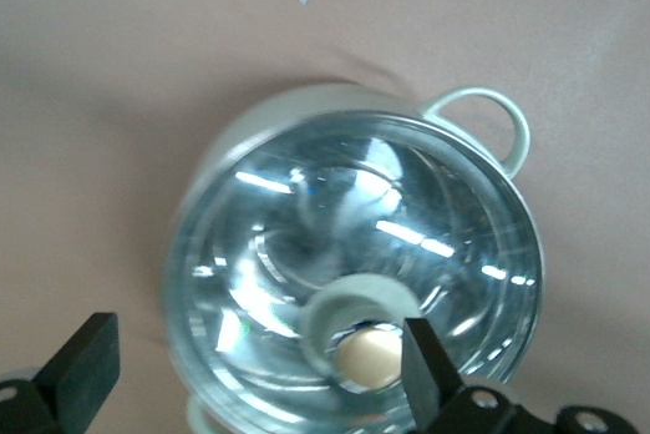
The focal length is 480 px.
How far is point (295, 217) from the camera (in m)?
0.398
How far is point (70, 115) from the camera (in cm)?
40.3
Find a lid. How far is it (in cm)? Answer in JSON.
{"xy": [364, 220], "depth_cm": 40.5}
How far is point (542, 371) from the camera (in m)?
0.477
